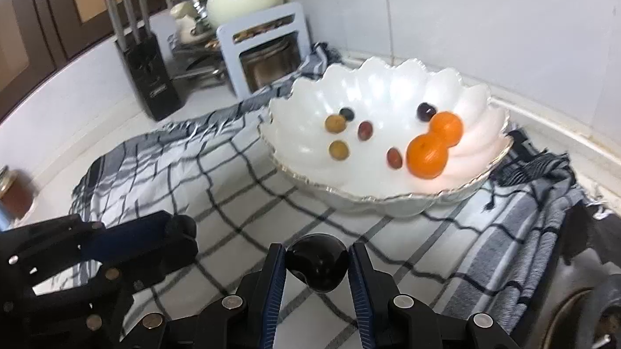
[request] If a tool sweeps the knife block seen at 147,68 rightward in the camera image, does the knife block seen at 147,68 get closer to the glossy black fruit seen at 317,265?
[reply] Yes
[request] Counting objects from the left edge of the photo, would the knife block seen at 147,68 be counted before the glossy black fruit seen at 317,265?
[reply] Yes
